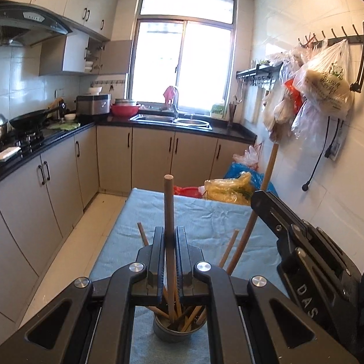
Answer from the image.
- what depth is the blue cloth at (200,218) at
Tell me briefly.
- Roughly 576 mm from the viewpoint.
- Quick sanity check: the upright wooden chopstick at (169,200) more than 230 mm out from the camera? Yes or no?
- No.
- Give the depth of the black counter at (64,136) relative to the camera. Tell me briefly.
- I'd say 981 mm.
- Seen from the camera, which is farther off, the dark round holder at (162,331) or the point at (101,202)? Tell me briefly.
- I'd go with the point at (101,202).
